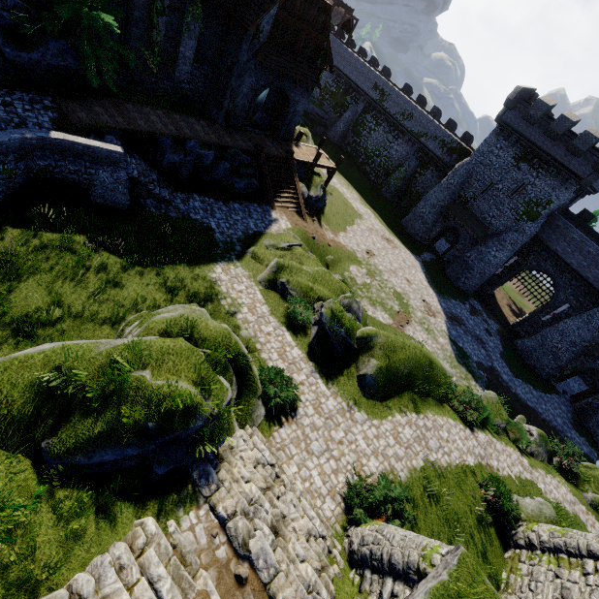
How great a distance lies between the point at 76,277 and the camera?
12163 mm

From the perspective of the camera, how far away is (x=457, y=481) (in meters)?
13.4

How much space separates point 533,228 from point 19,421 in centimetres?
3988

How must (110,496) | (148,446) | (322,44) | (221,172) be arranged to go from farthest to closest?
(322,44) > (221,172) > (148,446) > (110,496)

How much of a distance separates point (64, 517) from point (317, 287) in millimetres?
14354

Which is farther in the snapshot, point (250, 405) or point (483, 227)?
point (483, 227)

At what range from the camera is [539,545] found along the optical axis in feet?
39.9

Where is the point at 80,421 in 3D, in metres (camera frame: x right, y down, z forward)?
(-4.38, 2.44, 6.18)

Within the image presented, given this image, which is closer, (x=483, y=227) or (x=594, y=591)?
(x=594, y=591)

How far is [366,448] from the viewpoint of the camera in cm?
1260

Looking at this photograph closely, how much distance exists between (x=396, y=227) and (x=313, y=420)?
105 feet

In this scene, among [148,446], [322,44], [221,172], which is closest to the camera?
[148,446]

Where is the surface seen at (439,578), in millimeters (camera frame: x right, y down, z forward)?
(2867, 5704, 6329)

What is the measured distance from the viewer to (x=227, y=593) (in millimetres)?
6413

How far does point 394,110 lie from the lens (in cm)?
4206

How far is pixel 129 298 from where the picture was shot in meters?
12.7

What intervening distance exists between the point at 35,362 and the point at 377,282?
24432 mm

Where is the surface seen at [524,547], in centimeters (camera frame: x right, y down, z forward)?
(909, 999, 1251)

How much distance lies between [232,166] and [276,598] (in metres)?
21.6

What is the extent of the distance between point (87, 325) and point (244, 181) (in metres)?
13.9

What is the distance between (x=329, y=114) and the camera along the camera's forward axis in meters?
50.3

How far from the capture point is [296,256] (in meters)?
19.7
